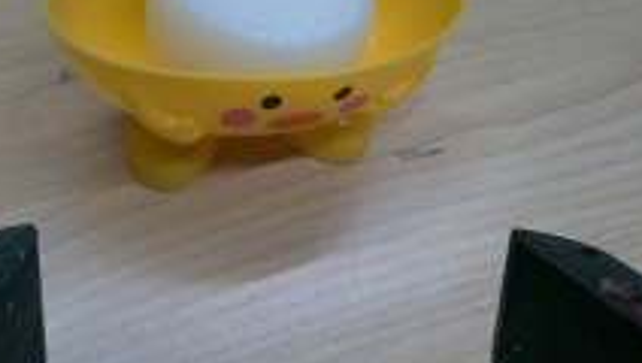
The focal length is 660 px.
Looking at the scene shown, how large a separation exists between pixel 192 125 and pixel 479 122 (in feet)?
0.420

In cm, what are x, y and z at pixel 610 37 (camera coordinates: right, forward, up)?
(12.5, 32.1, 6.2)

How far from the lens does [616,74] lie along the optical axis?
305mm

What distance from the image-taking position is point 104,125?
222mm

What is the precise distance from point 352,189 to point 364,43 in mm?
56

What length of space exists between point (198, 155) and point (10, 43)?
0.092 metres

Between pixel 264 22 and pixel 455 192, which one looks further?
pixel 455 192

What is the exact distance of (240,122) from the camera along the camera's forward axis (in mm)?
185

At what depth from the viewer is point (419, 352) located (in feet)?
0.656

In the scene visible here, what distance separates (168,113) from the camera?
0.178 meters

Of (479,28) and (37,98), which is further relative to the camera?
(479,28)

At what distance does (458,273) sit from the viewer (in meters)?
0.221

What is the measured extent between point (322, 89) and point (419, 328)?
0.079m

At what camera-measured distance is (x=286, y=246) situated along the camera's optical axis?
211 mm

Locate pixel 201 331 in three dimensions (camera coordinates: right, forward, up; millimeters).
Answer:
(-35, 185, -43)

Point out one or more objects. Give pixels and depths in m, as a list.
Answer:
- bowl (252, 80): 0.170 m

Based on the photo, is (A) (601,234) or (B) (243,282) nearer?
(B) (243,282)

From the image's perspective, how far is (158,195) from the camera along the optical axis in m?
0.210
